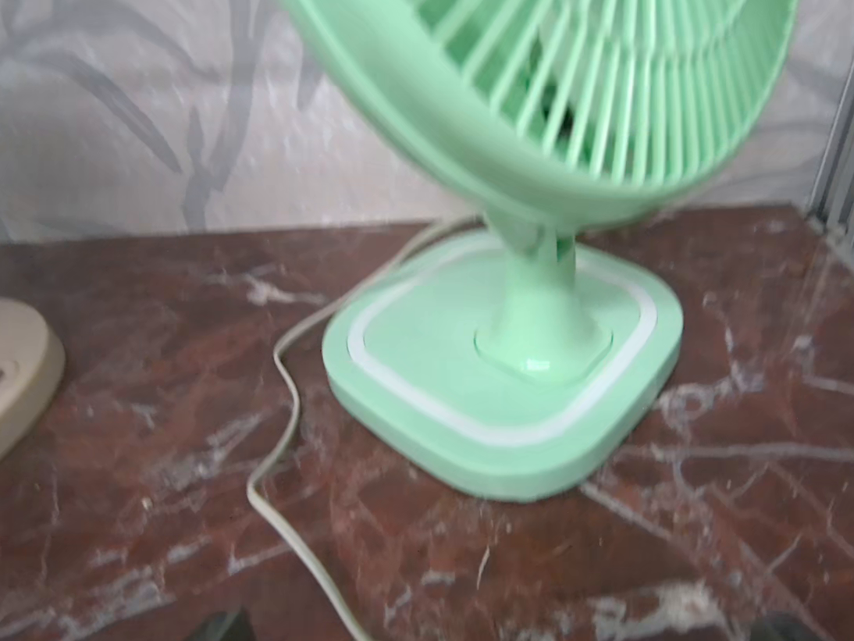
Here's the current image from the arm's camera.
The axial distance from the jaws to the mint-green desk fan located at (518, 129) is 84 mm.
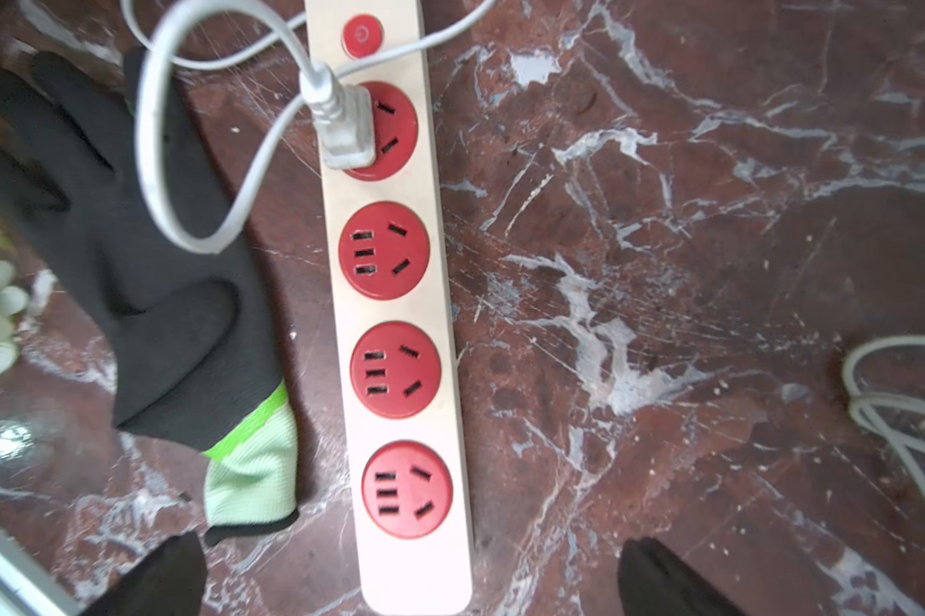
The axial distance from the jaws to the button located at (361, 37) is 140 mm.
